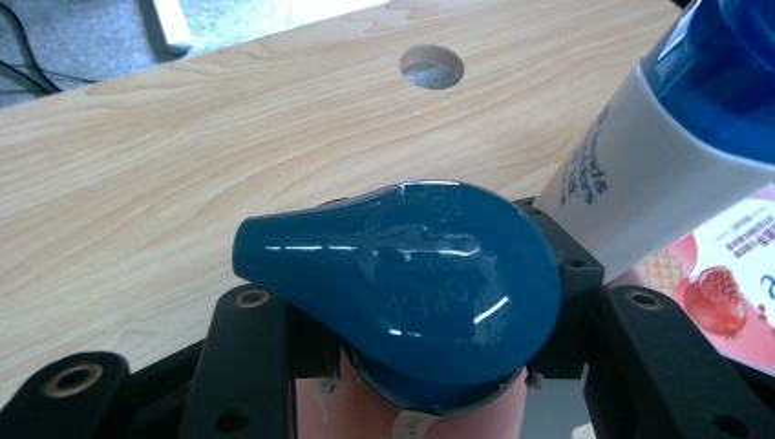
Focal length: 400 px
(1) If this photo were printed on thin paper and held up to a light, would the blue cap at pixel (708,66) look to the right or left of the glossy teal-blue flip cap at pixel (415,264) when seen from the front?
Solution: Right
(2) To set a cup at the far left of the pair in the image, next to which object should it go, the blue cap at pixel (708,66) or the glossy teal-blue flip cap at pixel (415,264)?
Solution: The glossy teal-blue flip cap
